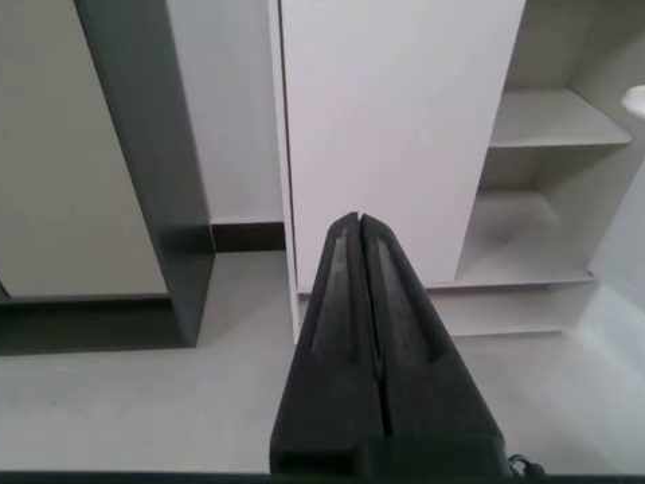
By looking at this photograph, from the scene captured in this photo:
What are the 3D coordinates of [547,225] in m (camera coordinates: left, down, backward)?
(-0.341, -0.025, -0.663)

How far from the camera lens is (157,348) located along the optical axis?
635 mm

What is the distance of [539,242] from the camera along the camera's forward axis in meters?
0.636

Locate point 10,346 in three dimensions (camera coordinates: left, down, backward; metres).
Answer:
(0.445, 0.149, -0.621)

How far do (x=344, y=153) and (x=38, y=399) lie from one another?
51.9 centimetres

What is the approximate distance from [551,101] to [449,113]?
0.219m

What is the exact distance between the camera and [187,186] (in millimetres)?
658

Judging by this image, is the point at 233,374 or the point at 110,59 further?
the point at 233,374

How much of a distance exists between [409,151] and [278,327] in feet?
1.138

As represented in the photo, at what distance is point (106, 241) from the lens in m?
0.516

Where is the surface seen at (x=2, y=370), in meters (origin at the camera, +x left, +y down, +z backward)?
(0.452, 0.181, -0.614)

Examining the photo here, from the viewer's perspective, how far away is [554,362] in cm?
62.4

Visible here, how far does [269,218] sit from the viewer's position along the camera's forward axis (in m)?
0.791

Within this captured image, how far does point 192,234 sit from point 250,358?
0.671ft

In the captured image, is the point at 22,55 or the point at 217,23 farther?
the point at 217,23

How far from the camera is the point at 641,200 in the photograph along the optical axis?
50.8cm

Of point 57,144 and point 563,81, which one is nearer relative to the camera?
point 57,144

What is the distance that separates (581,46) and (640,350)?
0.443 m

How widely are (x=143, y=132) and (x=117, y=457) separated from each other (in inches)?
15.36

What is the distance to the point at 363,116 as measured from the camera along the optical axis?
45.1 cm

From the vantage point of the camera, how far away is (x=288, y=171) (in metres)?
0.486
